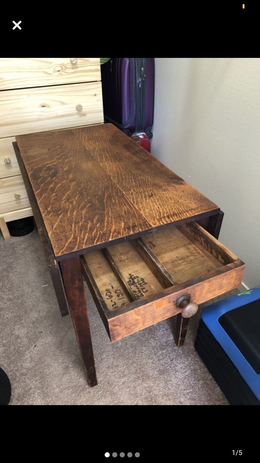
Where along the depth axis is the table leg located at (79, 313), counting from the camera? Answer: Around 1.20 m
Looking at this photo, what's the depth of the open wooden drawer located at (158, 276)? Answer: Around 1.21 m
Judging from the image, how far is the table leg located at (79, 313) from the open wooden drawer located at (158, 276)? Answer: Around 0.29 m
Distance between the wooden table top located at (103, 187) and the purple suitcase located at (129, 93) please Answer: Around 1.15 m
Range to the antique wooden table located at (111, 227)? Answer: Around 1.16 m
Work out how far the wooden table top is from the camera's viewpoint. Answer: Around 1.37 m
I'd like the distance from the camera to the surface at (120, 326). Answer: Around 1.03 m
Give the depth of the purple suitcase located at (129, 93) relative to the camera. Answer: Around 2.27 m
